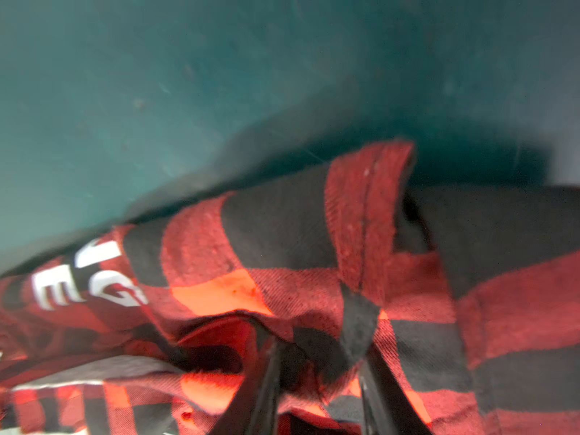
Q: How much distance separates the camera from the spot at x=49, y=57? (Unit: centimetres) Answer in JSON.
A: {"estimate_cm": 9.6}
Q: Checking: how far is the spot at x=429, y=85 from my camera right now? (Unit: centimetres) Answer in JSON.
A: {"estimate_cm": 5.8}
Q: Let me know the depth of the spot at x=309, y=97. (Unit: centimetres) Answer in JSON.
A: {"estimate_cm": 7.0}
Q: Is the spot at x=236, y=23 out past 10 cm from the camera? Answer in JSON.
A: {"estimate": false}
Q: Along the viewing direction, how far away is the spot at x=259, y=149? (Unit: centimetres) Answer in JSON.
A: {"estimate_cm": 8.6}
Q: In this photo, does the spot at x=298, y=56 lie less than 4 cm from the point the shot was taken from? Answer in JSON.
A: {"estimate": false}
